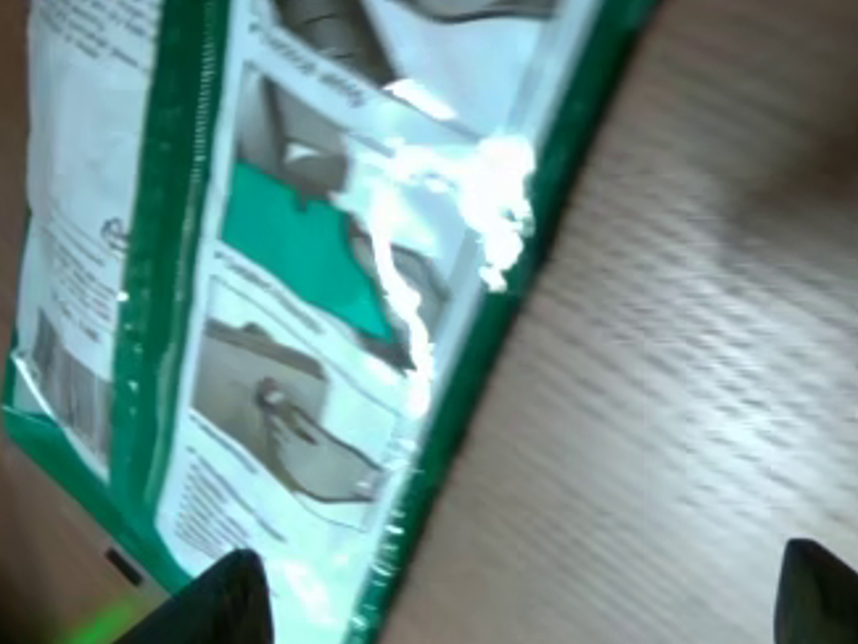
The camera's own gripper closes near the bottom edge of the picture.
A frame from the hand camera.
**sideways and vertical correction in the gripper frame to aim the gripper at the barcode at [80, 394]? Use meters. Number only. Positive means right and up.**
[-0.113, -0.042]

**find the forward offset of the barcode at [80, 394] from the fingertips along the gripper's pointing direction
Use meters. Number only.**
0.121

